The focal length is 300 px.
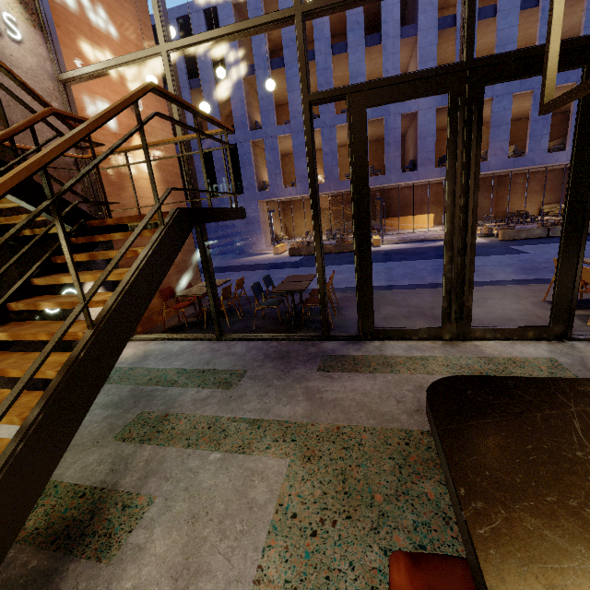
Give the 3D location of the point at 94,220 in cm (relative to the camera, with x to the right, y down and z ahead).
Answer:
(-224, -83, 329)

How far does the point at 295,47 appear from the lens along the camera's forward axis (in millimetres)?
18469

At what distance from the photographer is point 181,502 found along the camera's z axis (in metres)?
2.35

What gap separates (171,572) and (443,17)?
2471 centimetres

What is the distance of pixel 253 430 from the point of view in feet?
10.0

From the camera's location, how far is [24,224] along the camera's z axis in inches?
65.7

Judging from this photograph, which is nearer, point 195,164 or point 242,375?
point 242,375

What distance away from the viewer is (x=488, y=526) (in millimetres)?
841

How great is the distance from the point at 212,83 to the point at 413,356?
23.3 m

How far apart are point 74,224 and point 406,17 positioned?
28193 mm

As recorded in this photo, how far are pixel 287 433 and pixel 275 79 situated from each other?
24454 mm

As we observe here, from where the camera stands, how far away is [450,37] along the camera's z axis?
58.5 ft

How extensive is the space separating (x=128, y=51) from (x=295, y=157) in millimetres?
15103

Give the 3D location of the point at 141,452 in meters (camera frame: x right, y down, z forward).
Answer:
(-1.53, 1.56, 2.94)

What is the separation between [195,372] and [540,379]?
13.2 ft

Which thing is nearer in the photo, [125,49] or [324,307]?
[324,307]

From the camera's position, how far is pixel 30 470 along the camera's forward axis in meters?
1.64

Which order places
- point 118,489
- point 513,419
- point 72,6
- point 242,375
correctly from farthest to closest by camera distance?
point 72,6 → point 242,375 → point 118,489 → point 513,419

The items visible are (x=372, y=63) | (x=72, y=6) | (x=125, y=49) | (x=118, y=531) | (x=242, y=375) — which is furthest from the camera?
(x=372, y=63)

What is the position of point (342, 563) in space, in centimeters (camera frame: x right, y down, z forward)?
(29, 167, 183)

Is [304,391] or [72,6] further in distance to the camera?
[72,6]

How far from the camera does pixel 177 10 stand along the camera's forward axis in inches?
761

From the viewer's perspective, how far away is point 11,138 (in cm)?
293
